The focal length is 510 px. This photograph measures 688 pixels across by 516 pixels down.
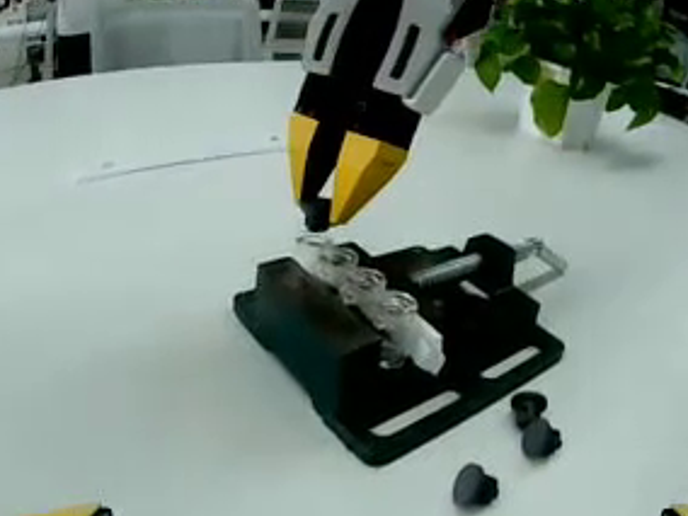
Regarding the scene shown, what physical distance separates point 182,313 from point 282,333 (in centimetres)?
7.5

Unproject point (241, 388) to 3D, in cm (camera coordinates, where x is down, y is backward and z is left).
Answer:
(6.2, -23.6, 5.0)

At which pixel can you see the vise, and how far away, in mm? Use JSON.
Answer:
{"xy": [396, 337], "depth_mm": 220}

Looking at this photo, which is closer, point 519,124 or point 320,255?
point 320,255

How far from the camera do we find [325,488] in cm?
19.0

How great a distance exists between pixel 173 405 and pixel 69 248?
0.18 m

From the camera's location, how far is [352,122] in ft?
0.82

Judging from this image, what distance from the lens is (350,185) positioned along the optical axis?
235 millimetres

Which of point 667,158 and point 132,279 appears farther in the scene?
point 667,158

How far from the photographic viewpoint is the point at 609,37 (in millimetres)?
632

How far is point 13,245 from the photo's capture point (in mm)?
330

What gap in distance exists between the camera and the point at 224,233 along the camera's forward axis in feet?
1.23

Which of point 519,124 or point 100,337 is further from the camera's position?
point 519,124

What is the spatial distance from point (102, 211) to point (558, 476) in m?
0.38

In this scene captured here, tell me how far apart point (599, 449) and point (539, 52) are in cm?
65.0

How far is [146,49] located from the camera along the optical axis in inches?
47.80

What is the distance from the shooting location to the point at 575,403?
0.808 feet

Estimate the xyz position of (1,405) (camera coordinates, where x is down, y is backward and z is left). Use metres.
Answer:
(0.067, -0.200, 0.168)
